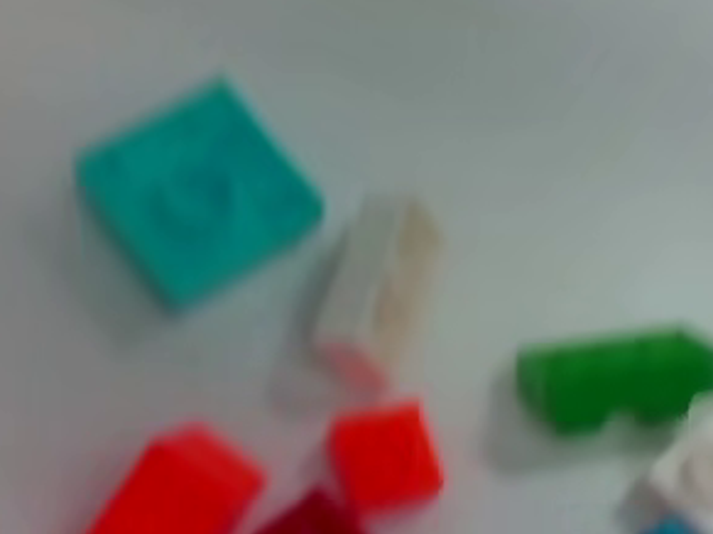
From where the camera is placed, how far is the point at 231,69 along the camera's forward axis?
0.287 meters

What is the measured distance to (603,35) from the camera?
0.988 ft

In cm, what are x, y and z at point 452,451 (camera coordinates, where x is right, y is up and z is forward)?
(1.7, -3.2, 25.8)

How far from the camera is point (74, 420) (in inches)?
9.93

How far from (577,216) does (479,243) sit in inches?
0.79

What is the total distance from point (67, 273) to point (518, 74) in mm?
96

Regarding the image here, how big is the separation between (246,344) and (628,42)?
0.102 meters

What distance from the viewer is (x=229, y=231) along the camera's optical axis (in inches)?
10.49

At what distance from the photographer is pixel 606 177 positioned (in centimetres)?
28.6

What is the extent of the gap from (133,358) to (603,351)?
0.082m

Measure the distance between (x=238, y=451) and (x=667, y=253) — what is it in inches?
3.54

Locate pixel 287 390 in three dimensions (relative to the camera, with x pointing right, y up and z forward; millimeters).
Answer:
(-12, -22, 260)

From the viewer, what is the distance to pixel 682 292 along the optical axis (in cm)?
27.7

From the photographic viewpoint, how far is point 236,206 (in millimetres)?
268

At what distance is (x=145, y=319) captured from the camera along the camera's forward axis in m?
0.262

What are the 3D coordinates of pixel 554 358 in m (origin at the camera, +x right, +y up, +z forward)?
(0.035, -0.016, 0.261)

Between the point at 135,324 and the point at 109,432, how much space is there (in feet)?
0.067

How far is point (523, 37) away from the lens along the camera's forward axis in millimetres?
299
